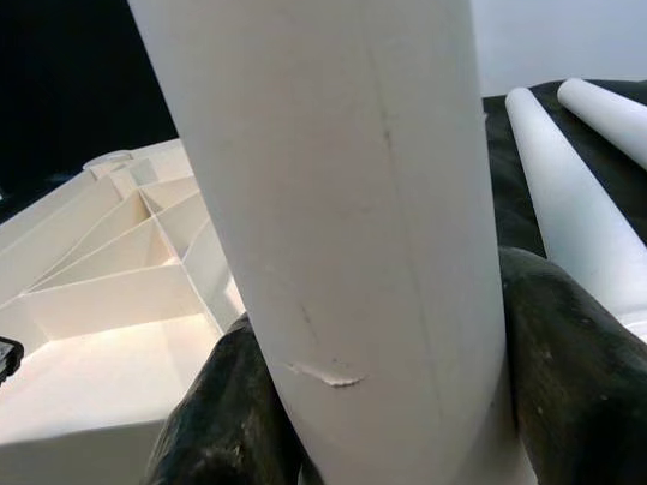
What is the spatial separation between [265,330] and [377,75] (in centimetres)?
3.3

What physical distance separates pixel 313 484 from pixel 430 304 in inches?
1.36

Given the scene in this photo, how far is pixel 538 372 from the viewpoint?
0.201ft

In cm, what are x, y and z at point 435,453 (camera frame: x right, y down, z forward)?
(1.5, 2.8, 6.3)

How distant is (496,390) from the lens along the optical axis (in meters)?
0.065

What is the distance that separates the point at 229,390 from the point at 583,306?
48mm

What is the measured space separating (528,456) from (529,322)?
19mm

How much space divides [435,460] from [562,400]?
0.018 meters

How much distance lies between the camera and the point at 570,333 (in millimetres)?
60

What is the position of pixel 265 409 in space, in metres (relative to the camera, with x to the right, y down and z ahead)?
(-0.007, 0.021, 0.062)

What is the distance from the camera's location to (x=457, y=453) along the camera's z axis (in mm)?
64

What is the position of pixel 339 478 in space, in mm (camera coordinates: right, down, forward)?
(2, 33, 67)

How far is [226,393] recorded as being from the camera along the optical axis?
0.061 metres

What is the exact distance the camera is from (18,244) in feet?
1.044

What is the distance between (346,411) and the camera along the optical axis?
6.0 cm

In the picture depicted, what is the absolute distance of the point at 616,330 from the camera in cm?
6.0

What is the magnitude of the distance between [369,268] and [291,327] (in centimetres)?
1.2

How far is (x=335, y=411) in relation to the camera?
61 millimetres
